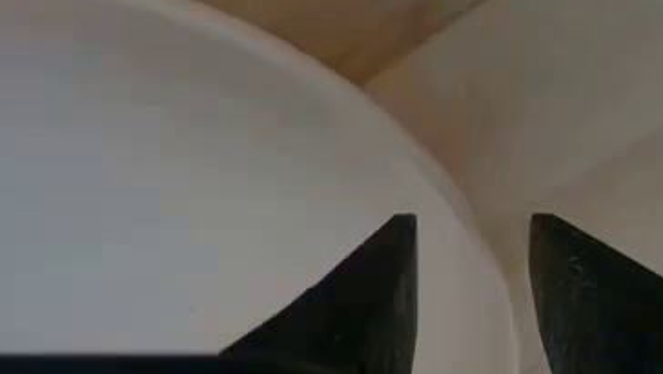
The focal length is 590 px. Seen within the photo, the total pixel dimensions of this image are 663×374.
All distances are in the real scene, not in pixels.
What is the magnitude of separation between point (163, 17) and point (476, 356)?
0.104 m

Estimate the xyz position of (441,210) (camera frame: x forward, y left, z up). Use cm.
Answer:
(11.9, -2.3, -0.5)

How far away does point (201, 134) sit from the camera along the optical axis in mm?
112

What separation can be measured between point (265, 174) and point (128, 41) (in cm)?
3.3

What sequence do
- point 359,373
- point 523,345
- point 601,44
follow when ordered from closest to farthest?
point 359,373
point 601,44
point 523,345

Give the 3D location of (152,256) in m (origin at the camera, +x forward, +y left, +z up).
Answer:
(0.128, 0.035, -0.014)

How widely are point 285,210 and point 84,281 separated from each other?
45mm

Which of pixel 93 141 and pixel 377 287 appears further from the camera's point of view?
pixel 93 141

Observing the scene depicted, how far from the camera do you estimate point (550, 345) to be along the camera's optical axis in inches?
3.56

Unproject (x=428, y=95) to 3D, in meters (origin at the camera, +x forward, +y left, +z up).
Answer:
(0.108, -0.018, 0.017)

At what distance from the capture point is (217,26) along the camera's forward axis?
0.327 feet

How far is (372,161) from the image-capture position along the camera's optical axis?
0.113 metres

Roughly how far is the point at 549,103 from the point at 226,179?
6.4 centimetres

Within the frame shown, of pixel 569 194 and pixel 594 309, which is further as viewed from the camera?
pixel 569 194

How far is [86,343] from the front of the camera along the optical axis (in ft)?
0.463

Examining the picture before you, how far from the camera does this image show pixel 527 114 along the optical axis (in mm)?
110

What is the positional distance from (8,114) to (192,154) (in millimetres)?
31

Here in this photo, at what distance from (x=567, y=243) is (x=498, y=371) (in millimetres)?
72

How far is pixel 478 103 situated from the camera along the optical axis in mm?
109

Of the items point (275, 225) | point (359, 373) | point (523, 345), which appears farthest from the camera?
point (523, 345)

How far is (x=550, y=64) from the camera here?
104 millimetres

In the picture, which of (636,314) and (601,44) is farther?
(601,44)

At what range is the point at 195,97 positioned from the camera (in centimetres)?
10.7
